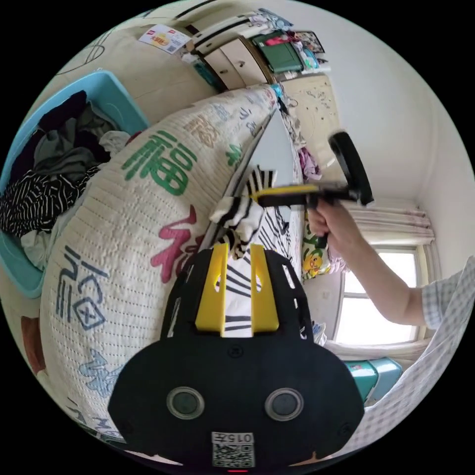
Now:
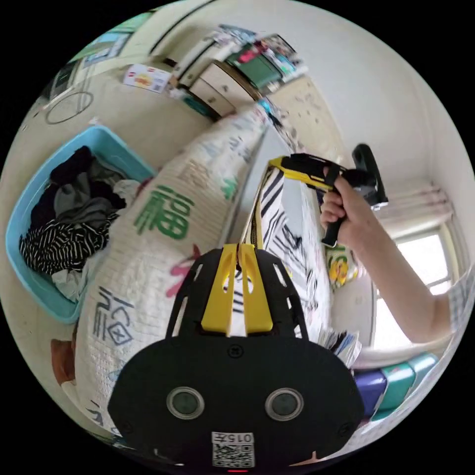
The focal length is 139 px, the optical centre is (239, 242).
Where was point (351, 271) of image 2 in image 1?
[324, 266]
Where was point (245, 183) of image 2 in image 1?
[248, 156]
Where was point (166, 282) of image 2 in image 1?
[152, 246]
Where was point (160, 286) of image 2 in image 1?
[144, 250]
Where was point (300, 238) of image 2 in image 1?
[287, 224]
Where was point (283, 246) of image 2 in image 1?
[274, 228]
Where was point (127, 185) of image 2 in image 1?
[116, 137]
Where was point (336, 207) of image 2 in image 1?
moved
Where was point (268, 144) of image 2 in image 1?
[272, 126]
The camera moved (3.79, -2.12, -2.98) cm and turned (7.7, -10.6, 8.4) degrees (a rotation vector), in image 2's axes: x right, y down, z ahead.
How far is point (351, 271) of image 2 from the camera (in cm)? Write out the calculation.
In image 1: (324, 266)
Lens distortion: too large to triangulate
Estimated depth ≈ 97.4 cm
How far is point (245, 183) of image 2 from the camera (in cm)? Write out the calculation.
In image 1: (248, 156)
Lens distortion: too large to triangulate
Estimated depth ≈ 35.8 cm
